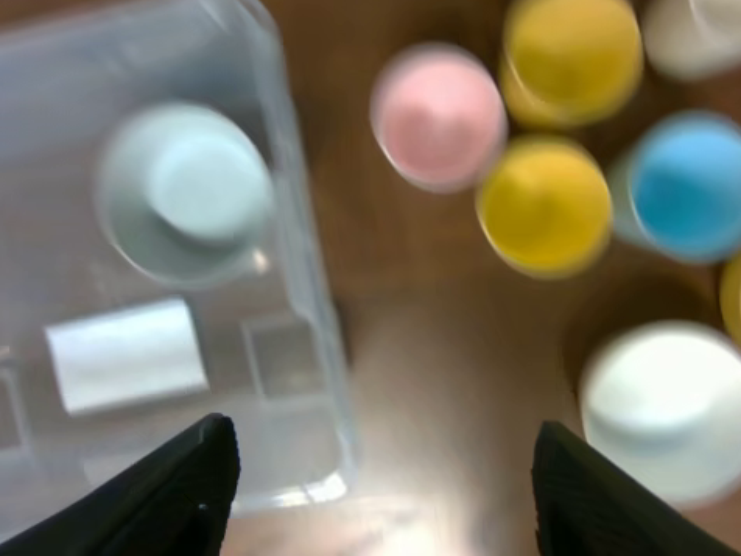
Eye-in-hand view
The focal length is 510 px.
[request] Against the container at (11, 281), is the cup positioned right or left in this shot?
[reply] right
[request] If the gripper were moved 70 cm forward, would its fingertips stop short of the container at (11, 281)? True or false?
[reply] False.
